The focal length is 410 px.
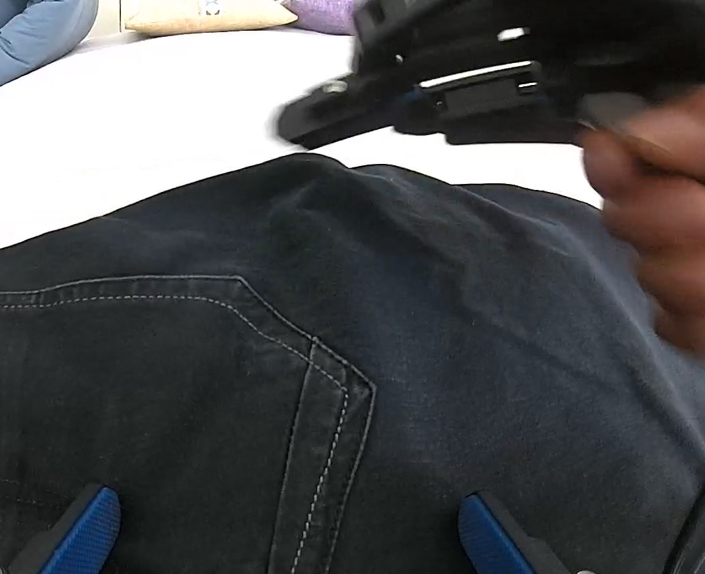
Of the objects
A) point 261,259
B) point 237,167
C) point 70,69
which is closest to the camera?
point 261,259

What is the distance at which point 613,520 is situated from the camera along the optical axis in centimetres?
10.6

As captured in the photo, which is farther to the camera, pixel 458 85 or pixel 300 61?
pixel 300 61

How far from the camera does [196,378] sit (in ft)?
0.38

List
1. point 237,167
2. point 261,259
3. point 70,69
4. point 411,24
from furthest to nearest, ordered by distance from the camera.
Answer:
point 70,69
point 237,167
point 261,259
point 411,24

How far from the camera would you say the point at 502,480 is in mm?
112

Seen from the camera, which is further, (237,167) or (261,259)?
(237,167)

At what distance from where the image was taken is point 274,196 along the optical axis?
17.9 cm

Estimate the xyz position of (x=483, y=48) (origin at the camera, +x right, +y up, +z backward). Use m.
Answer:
(0.035, 0.063, -0.090)

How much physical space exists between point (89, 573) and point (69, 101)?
1.574 feet

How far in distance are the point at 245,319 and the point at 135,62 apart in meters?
0.62

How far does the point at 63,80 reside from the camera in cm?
44.2

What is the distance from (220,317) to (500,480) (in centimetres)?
10.6

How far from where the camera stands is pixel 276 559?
8.6 cm

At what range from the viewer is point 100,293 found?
12.7 centimetres

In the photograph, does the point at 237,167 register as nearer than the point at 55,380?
No

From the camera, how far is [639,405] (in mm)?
144

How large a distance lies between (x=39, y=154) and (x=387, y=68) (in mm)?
283

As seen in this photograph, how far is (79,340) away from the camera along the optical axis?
11.5cm

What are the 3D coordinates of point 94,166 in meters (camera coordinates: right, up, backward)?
(-0.164, 0.089, -0.226)

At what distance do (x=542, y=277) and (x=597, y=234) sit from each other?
0.09 metres

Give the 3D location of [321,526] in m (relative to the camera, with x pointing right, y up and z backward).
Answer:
(-0.007, -0.062, -0.094)

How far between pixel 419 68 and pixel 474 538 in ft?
0.41
